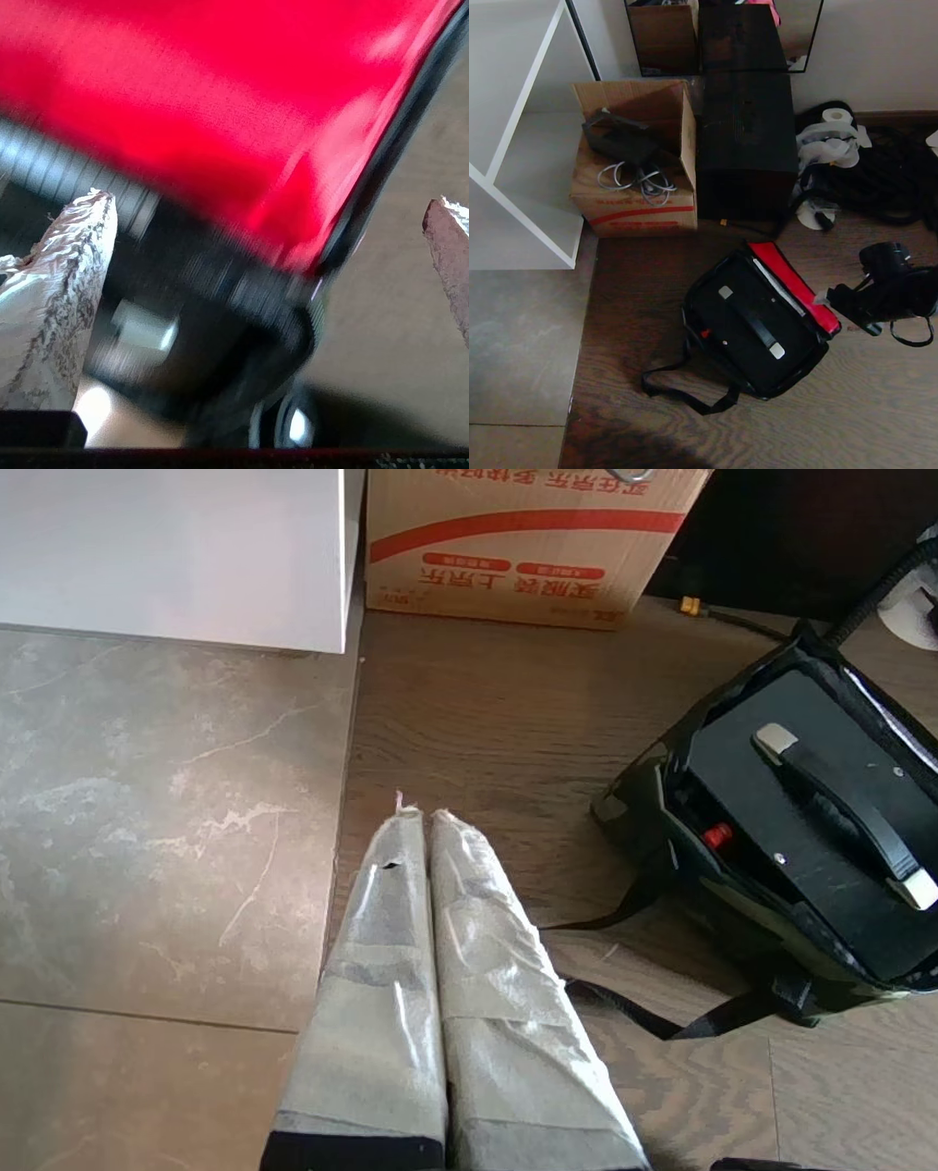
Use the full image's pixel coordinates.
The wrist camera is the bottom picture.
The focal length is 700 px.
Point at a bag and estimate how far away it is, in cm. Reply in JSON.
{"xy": [640, 794], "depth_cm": 63.7}
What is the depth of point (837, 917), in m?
0.560
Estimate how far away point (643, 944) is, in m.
0.699
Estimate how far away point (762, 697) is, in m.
0.629
